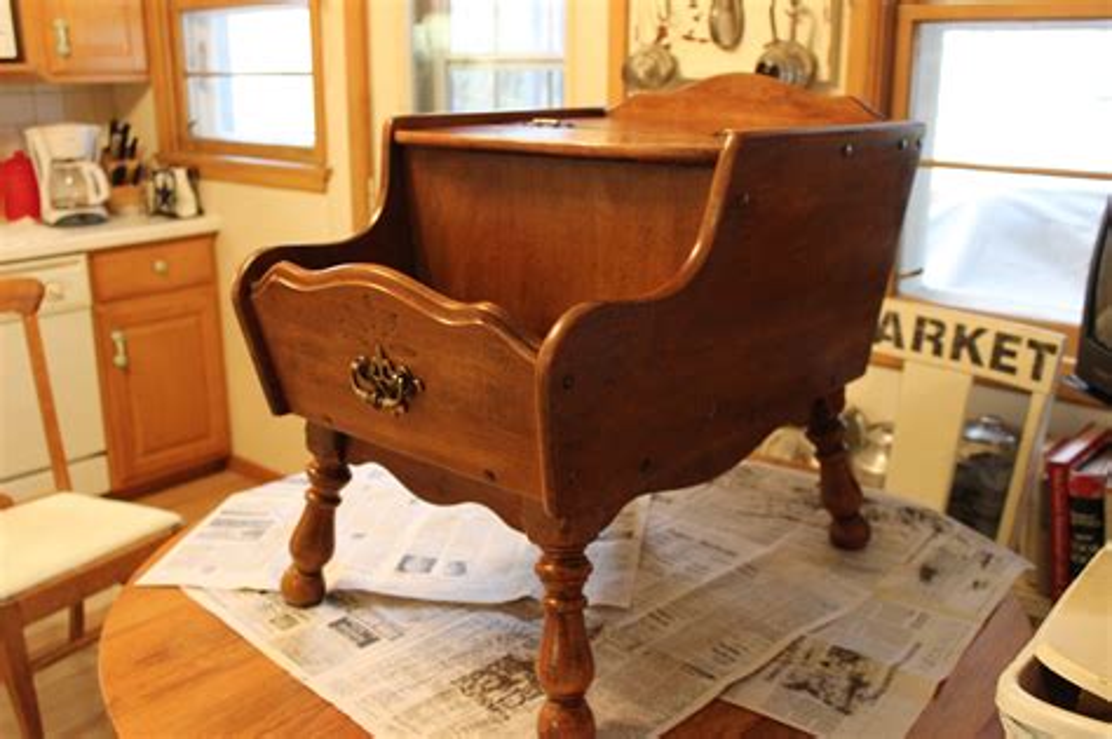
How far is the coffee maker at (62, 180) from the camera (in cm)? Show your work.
Edges: (67, 122), (67, 224)
Actual size: about 30.3 cm
Size in the image = 224 - 122 = 102 px
Focal length: about 1060 px
Depth = focal length * actual size / size in the image = 1060 * 30.3 / 102 = 314.9 cm
